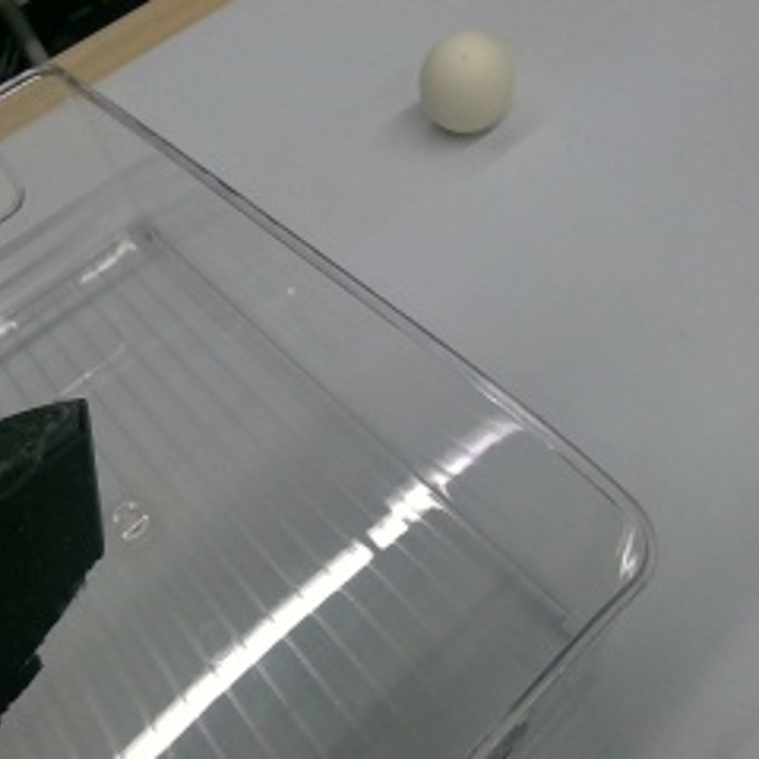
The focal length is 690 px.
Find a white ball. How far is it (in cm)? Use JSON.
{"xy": [469, 61], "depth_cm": 28.0}
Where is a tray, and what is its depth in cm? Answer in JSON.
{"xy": [374, 561], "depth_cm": 20.7}
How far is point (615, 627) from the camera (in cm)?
18.7
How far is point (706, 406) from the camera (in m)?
0.22
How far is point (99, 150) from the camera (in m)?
0.35
